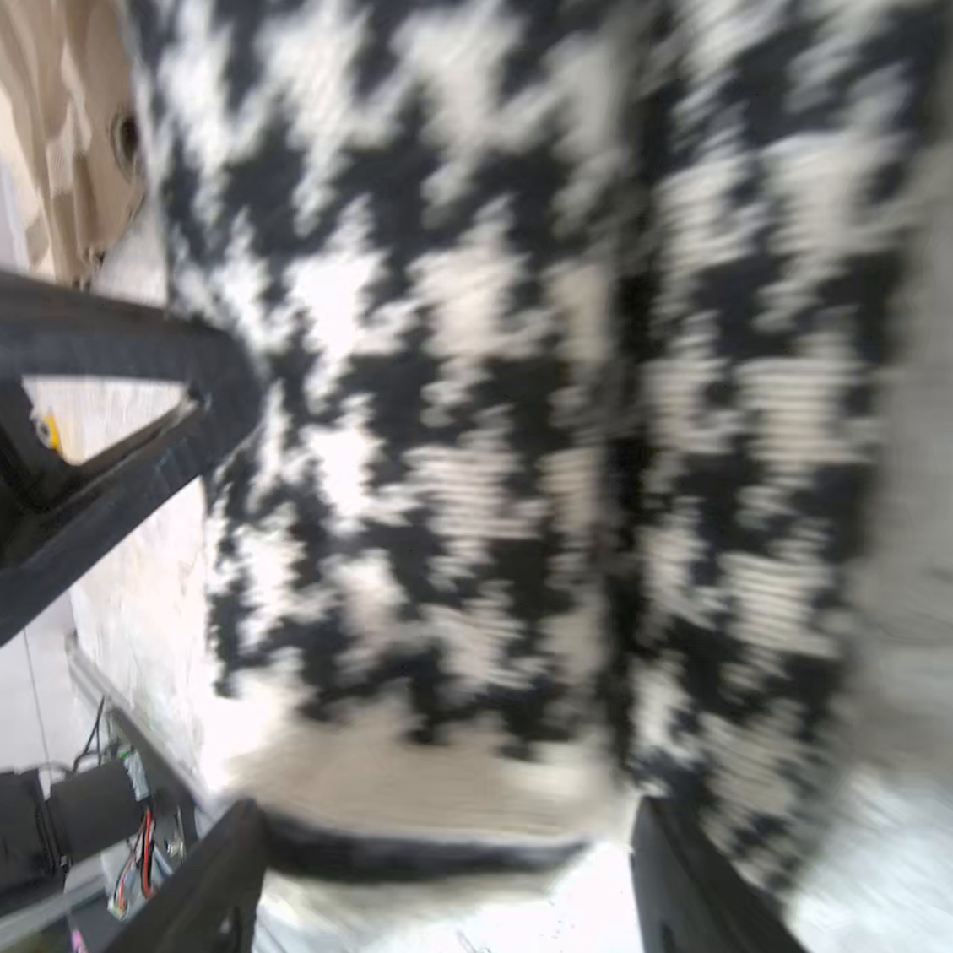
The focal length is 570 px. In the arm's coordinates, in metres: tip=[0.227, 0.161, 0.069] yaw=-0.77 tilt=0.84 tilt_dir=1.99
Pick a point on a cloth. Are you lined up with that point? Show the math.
Cloth: at (538, 202)
Where the gripper would land if lowered vertically: (629, 687)
Error right in the image ≈ -0.004 m
Error up in the image ≈ 0.093 m
Image right, in the arm's axes = (cos(yaw), sin(yaw)) = (cos(-0.77), sin(-0.77)) = (0.718, -0.696)
Image up, in the arm's axes = (-sin(yaw), cos(yaw)) = (0.696, 0.718)
Move = error right × image right + error up × image up = -0.004 × (0.718, -0.696) + 0.093 × (0.696, 0.718) = (0.062, 0.070) m
Goal = tip + move = (0.227, 0.161) + (0.062, 0.070) = (0.289, 0.231) m
Distance to move = √(0.062² + 0.070²) = 0.094 m
Lined up (within 0.02 m)? 0.094 ≥ 0.02, so no
